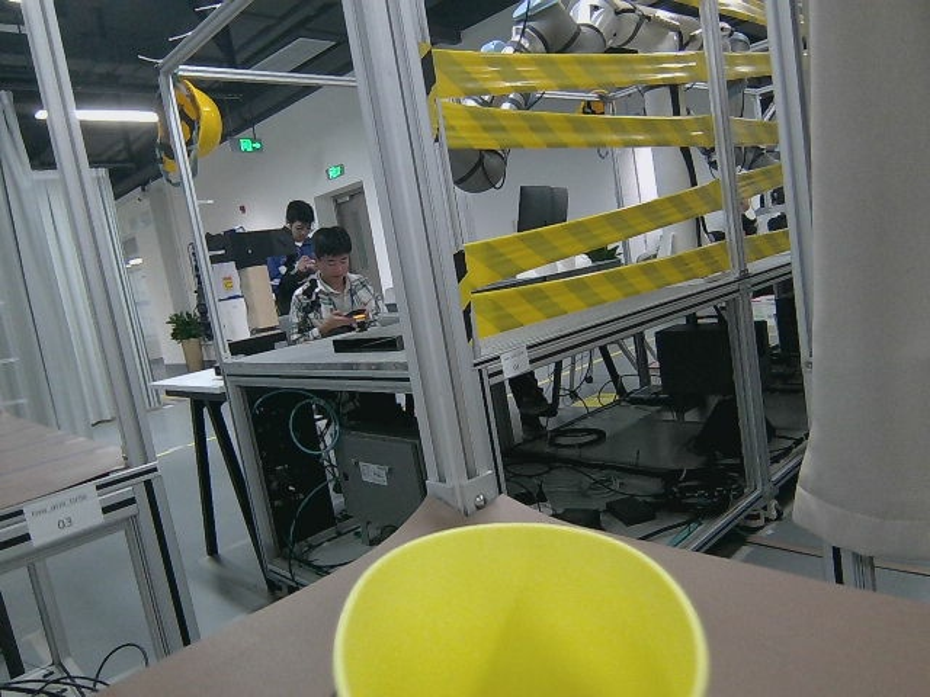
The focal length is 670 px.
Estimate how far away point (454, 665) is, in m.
0.20
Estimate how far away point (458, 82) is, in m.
1.36
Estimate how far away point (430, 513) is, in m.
0.44
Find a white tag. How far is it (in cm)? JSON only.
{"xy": [64, 513], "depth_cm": 83.0}
